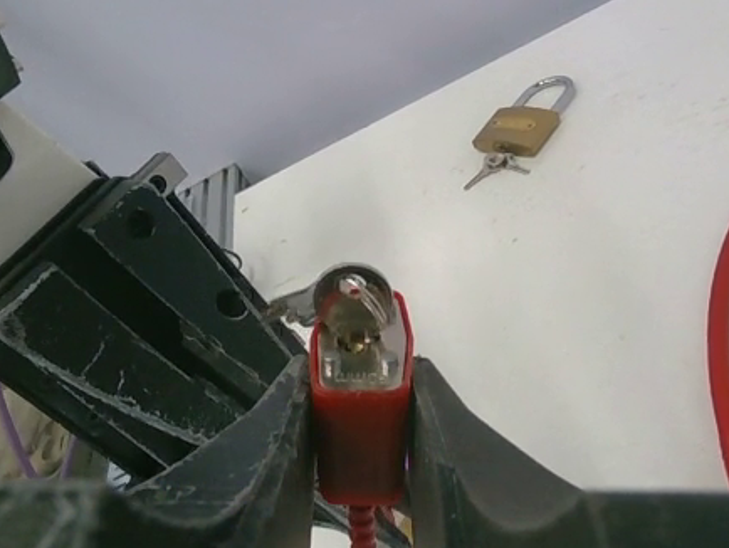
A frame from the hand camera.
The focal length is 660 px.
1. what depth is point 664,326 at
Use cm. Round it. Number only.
41
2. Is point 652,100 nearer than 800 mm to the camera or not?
Yes.
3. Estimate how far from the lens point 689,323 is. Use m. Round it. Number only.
0.41
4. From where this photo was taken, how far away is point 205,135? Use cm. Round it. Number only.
84
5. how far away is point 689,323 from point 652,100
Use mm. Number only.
249
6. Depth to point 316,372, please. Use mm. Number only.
122
